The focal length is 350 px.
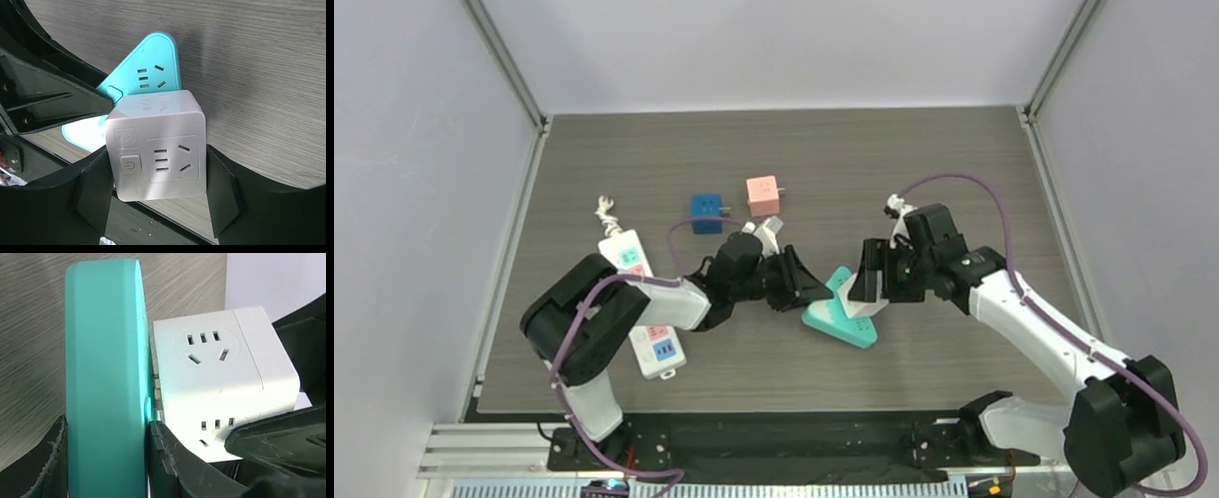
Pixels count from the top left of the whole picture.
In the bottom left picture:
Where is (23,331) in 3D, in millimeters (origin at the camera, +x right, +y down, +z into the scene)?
(-74, -23, 179)

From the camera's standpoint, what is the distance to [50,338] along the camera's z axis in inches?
7.88

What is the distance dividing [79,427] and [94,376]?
20 millimetres

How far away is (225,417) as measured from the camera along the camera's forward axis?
16.2 centimetres

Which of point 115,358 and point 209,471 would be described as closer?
point 209,471

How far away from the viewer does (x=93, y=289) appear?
13.7 cm

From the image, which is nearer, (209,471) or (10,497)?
(10,497)

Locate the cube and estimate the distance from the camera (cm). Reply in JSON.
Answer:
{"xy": [226, 372], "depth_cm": 15.9}

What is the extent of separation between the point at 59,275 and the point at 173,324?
75 millimetres

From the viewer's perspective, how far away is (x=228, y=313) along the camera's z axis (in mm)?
187

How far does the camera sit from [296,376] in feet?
0.513

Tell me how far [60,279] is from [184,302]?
0.228 metres

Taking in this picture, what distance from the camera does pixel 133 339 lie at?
0.445ft

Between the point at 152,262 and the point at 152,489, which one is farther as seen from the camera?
the point at 152,262

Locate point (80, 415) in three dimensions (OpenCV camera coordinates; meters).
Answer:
(-0.031, 0.015, 0.130)

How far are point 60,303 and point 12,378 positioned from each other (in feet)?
0.182

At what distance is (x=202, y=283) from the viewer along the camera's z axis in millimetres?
468

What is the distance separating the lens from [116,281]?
0.139 metres
